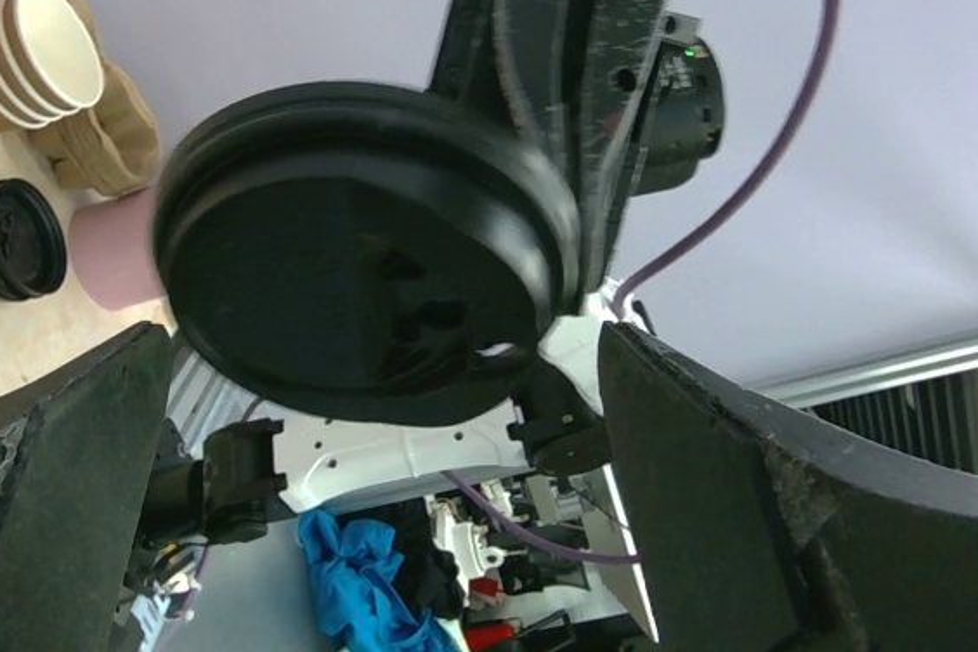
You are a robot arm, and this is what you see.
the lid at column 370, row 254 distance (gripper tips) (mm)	21
